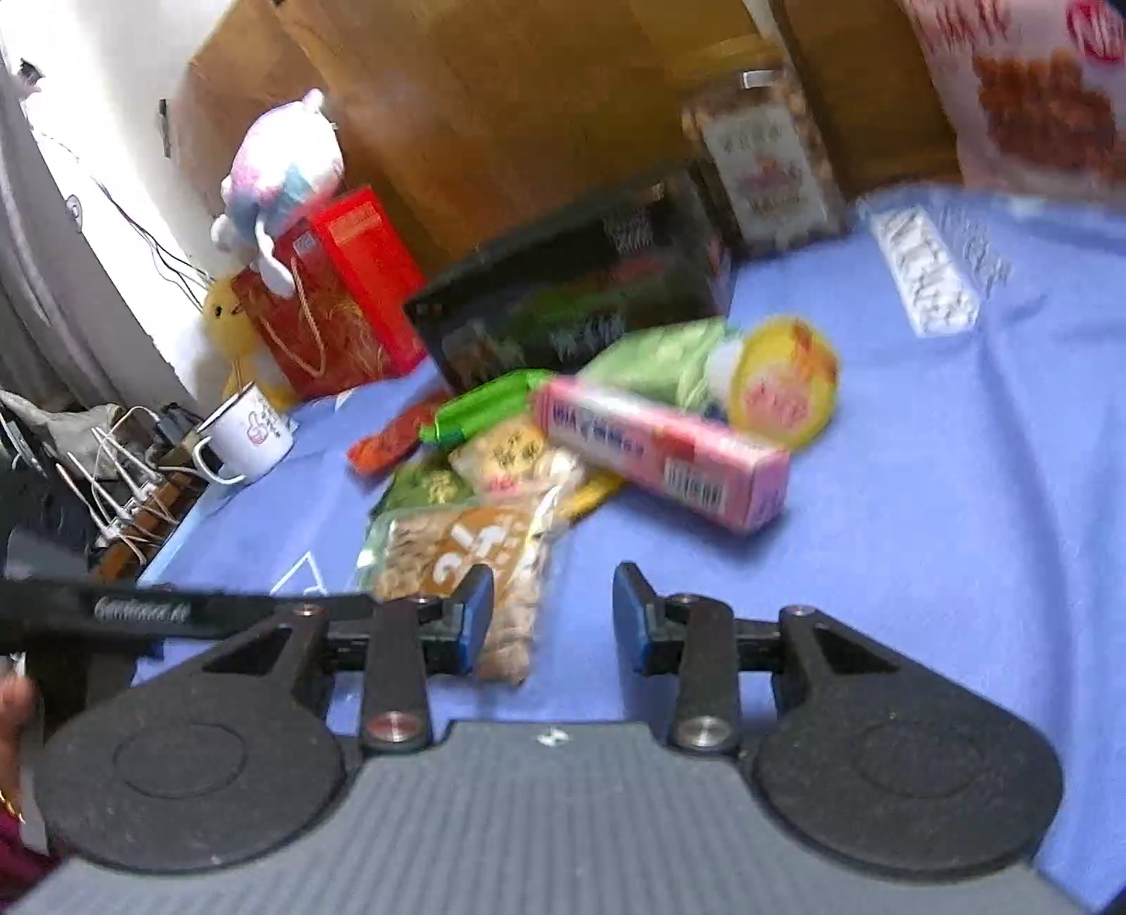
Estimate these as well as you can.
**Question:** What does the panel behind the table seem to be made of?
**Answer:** Wood.

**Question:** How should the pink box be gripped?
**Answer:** Close the jaws gently across its narrow sides so the carton isn't crushed.

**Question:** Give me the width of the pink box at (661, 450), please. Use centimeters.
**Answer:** 2.9

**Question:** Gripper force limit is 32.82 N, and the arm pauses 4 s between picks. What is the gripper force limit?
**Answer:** The gripper force limit is 32.82 N.

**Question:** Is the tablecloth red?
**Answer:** No, it's blue.

